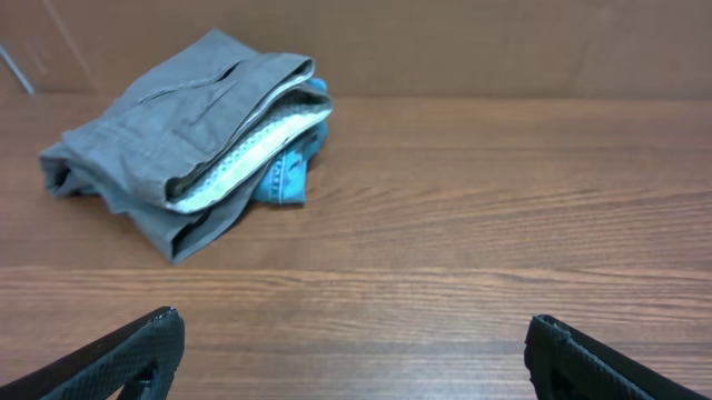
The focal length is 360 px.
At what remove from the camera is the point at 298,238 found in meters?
0.362

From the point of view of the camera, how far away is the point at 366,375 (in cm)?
26.1

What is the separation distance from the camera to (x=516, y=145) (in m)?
0.506

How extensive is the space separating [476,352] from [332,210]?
0.199 m

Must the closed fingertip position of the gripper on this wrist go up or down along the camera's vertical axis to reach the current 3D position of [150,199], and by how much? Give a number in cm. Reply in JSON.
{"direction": "up", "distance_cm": 3.5}

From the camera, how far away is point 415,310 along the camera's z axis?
302 millimetres

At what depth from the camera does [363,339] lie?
28.2cm

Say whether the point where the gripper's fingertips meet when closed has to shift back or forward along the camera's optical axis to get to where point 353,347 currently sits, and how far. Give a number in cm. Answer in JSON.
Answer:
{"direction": "forward", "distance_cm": 18.1}

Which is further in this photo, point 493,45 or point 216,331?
point 493,45

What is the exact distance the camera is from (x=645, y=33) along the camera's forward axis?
568 millimetres

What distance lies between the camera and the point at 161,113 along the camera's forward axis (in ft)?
1.175

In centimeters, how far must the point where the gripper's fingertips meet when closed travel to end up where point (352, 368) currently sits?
19.1

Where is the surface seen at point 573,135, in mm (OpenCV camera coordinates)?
(320, -97, 531)

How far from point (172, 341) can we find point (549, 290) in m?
0.318

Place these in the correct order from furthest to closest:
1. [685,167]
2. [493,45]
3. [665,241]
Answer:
[493,45] > [685,167] > [665,241]

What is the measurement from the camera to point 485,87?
0.618m

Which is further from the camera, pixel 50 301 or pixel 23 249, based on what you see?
pixel 23 249

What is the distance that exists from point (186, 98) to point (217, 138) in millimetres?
63

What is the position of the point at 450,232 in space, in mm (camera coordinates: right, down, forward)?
(96, 33, 373)

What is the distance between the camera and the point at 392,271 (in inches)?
13.08

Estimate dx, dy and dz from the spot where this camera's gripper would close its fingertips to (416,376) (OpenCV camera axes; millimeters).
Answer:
(44, 94, 166)

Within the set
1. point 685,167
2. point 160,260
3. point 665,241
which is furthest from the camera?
point 685,167

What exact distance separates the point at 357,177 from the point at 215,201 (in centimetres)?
17.2

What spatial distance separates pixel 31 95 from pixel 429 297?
0.724 metres

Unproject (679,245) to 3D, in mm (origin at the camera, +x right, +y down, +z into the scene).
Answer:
(329, 45, 365)

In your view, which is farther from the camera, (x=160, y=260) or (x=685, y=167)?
(x=685, y=167)

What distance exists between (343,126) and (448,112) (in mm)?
175
